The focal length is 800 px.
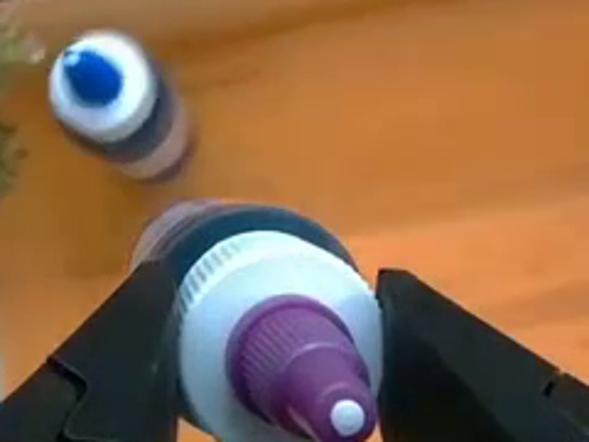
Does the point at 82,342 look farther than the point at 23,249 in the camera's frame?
No

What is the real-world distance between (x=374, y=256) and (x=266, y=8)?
10.3 cm

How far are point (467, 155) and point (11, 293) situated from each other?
18.3 centimetres

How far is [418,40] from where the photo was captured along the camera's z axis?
30.9cm

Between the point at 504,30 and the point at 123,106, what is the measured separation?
0.165m

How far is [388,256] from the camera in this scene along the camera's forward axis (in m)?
0.305

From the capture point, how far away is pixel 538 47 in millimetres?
311

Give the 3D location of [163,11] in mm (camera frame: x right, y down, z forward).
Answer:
(-48, -77, 284)

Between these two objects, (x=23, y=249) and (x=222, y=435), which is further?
(x=23, y=249)

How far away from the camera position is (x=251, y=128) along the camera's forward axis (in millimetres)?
306

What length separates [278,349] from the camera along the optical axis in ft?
0.284

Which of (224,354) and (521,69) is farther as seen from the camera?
(521,69)

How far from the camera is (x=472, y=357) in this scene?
0.268 ft

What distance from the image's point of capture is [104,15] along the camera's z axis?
273mm

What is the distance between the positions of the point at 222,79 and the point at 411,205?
3.42 inches

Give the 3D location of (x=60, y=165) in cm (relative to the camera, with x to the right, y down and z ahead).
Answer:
(-9.2, -2.2, 30.5)

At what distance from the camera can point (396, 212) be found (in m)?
0.306

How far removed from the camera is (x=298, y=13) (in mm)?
304

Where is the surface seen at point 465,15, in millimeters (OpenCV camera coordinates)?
(65, -80, 310)

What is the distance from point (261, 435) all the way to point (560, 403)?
3.5 cm

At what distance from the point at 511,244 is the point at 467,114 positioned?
0.170ft
